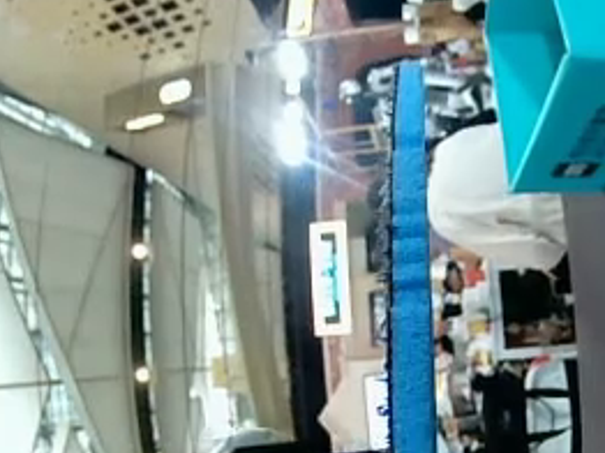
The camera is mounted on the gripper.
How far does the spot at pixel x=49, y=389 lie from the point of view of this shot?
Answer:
Depth: 442.7 centimeters.
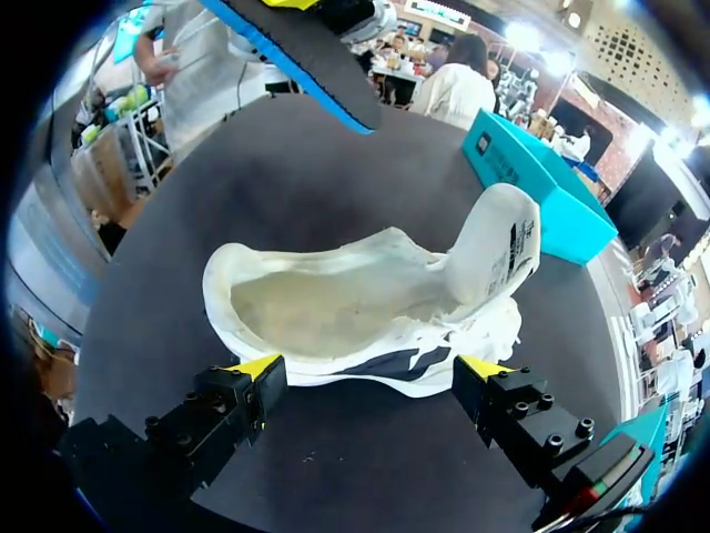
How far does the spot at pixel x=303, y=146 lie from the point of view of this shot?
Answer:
Depth: 39.2 centimeters.
